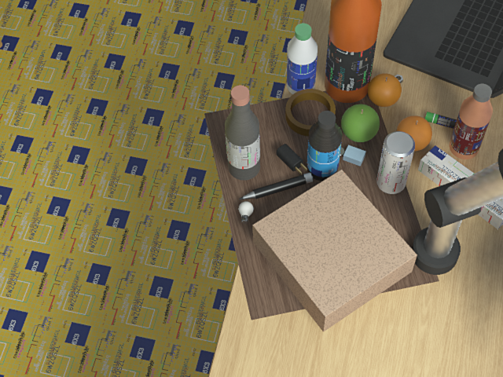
Query: What's the distance between the battery at pixel [440, 119] and the can at pixel [395, 162], in centimetres? Return JSON.
Result: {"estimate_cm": 21}
Query: camera distance: the battery at pixel [440, 119] less than the spot at pixel [496, 369]? Return JSON.
Result: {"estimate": false}
Query: Depth estimate for the bottle at pixel [242, 137], please. (Unit: centimetres) Return JSON.
Result: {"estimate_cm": 154}
Query: So how far away from us is the can at pixel [395, 162] in this picture, in centimetres? Return JSON.
Result: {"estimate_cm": 154}
